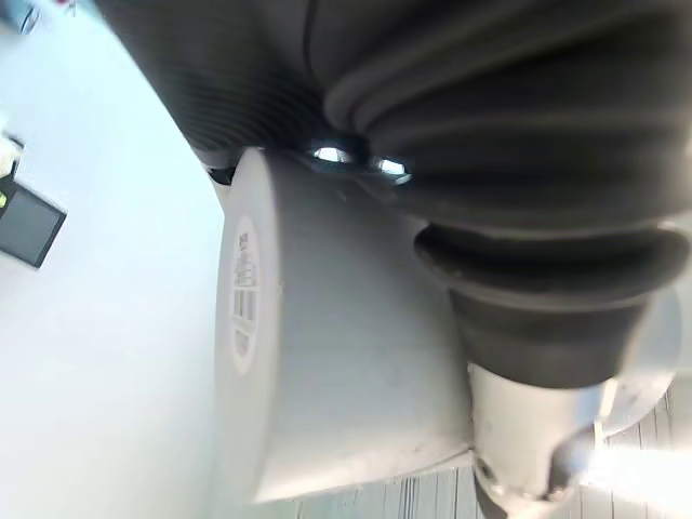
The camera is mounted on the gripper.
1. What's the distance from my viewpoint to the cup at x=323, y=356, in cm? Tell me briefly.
The estimated depth of the cup at x=323, y=356 from the camera is 6.6 centimetres.
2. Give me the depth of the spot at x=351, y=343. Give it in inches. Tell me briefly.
From where the picture was taken, the spot at x=351, y=343 is about 2.7 inches away.
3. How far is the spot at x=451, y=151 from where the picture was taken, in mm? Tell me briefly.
Seen from the camera, the spot at x=451, y=151 lies at a depth of 57 millimetres.
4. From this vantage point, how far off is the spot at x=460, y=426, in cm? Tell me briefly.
Along the camera's viewing axis, the spot at x=460, y=426 is 7.5 centimetres out.
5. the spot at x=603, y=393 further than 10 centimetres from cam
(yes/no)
No
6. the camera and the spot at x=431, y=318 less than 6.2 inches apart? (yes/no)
Yes
